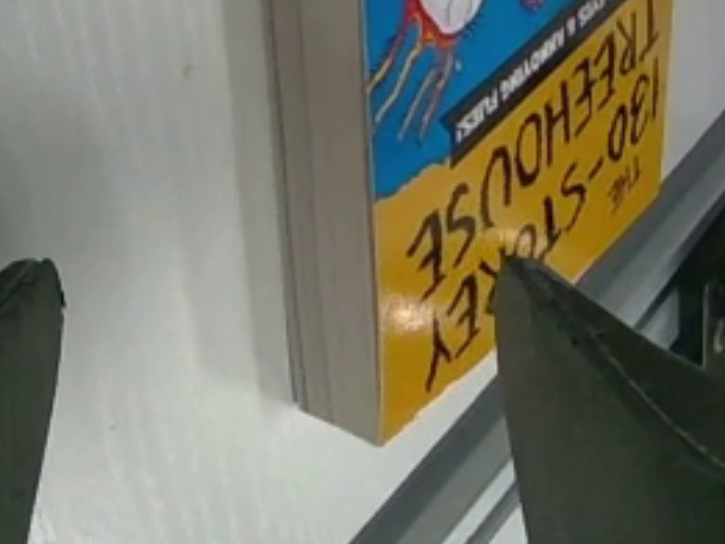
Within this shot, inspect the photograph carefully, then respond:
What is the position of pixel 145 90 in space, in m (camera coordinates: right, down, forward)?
(-0.033, -0.028, 0.161)

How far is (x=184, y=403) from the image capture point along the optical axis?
19.1 centimetres

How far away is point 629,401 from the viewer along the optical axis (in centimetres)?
9.8

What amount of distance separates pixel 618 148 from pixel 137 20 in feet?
0.478

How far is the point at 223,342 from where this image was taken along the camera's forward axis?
0.639 feet

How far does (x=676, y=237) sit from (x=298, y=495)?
0.643ft

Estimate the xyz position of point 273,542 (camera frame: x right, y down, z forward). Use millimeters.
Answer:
(-19, 54, 227)

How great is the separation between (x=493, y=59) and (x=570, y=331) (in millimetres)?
99

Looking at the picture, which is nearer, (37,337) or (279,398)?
(37,337)

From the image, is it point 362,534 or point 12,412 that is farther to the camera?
point 362,534

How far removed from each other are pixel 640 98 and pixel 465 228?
0.084 meters

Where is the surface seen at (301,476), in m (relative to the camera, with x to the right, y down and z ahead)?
(-0.013, 0.041, 0.229)

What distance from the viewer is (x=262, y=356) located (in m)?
0.206

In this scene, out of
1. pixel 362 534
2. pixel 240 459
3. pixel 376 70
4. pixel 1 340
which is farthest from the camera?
pixel 362 534

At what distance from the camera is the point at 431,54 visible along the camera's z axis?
0.186 metres

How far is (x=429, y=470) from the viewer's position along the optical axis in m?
0.277

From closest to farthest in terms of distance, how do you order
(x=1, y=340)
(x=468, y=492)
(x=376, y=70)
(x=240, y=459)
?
(x=1, y=340), (x=376, y=70), (x=240, y=459), (x=468, y=492)

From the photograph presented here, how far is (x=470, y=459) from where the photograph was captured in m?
0.297

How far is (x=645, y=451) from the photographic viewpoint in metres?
0.092

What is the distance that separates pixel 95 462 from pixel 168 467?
0.018 meters

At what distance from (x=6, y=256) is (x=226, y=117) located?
1.82 inches

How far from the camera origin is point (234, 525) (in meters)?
0.214

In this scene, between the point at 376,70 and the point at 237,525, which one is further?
the point at 237,525
